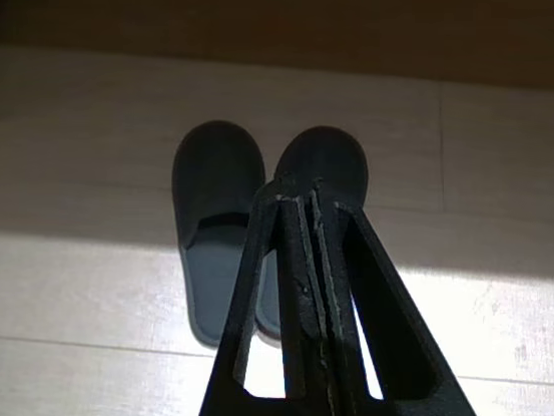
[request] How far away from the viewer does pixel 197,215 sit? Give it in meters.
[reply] From where the picture was taken, pixel 197,215 is about 0.714 m away.
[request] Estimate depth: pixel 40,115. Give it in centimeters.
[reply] Pixel 40,115 appears at a camera distance of 80.5 cm.
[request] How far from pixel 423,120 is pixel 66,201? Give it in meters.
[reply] The 3D distance between pixel 66,201 and pixel 423,120 comes to 0.453 m.
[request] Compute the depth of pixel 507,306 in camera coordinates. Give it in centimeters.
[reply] The distance between the lens and pixel 507,306 is 74.3 cm.
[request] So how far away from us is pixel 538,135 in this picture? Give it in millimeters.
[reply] Relative to the camera, pixel 538,135 sits at a depth of 837 mm.
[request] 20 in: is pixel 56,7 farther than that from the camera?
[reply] Yes.
